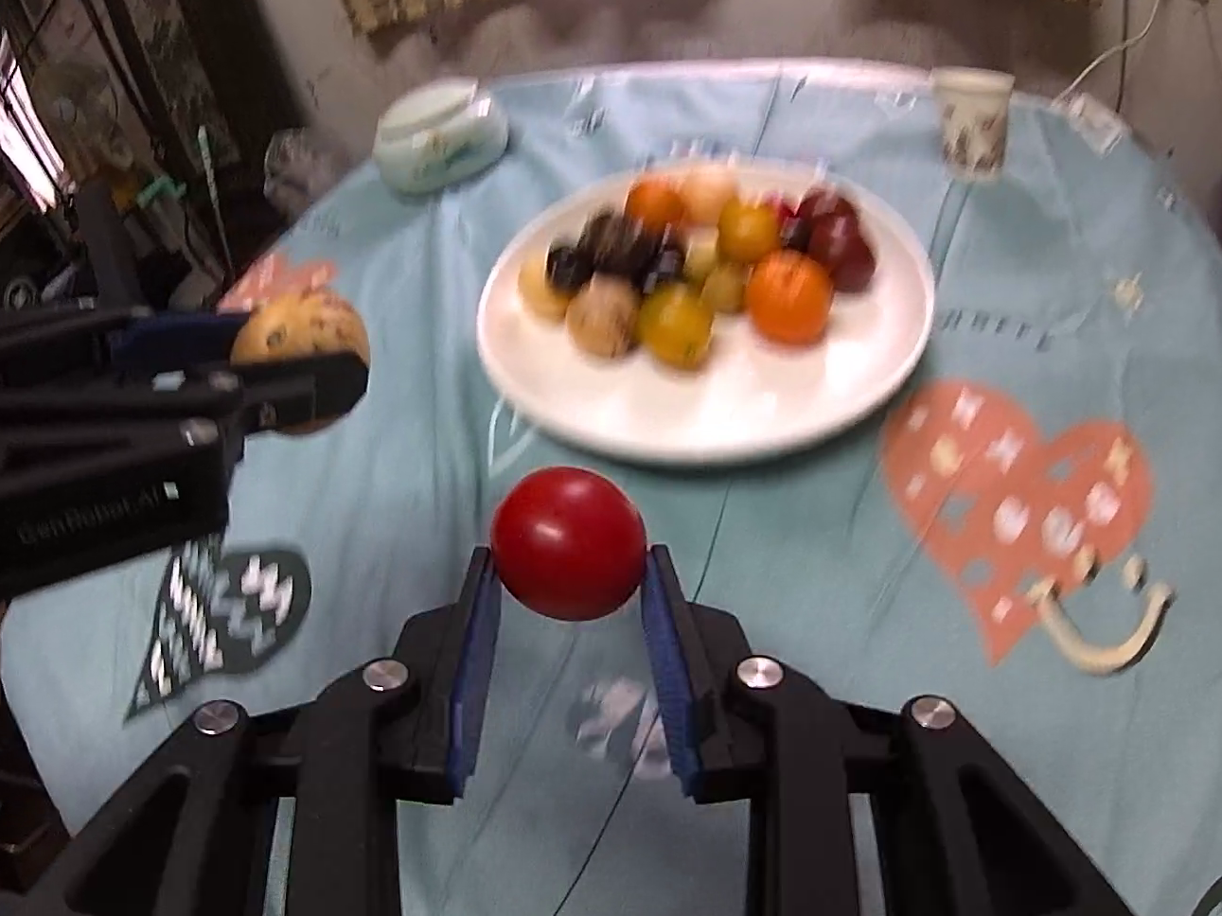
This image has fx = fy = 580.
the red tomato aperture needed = 1.2 inches
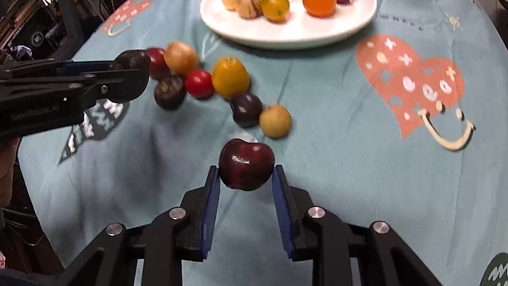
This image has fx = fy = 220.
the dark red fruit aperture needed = 1.2 inches
